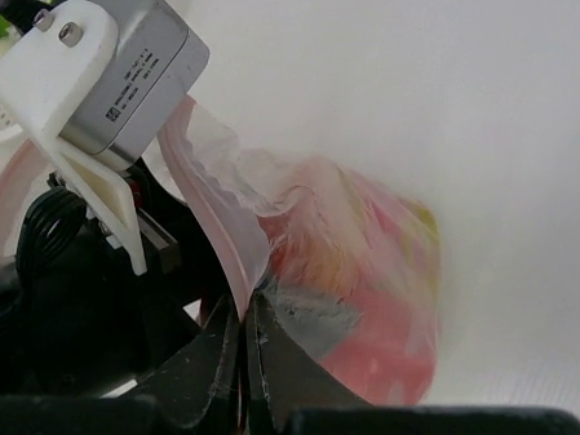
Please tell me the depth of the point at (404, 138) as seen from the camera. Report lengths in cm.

45.8 centimeters.

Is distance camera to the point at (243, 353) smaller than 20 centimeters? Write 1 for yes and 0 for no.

1

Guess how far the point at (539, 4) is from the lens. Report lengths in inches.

18.3 inches.

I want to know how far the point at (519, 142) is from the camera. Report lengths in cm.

43.7 centimeters.

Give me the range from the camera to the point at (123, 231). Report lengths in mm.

139 millimeters.

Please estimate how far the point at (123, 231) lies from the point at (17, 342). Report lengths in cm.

4.9 centimeters.

